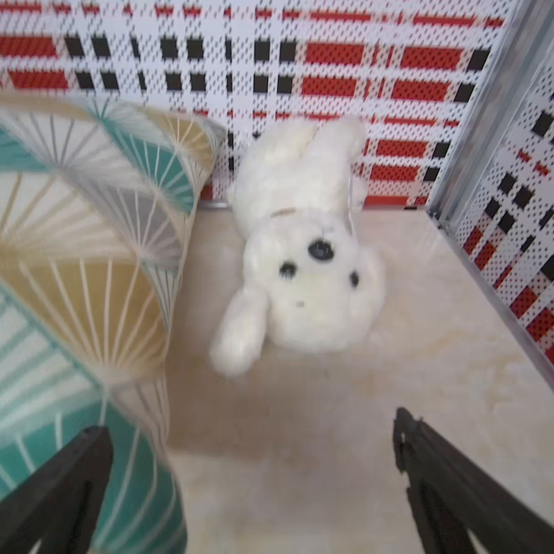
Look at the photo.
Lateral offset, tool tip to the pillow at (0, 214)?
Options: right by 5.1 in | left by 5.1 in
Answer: left by 5.1 in
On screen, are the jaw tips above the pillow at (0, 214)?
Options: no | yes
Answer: no
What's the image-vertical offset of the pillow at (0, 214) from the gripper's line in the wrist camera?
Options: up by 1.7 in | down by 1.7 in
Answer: up by 1.7 in
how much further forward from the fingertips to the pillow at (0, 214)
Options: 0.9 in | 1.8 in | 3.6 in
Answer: 3.6 in
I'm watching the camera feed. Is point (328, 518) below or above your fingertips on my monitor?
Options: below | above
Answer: below
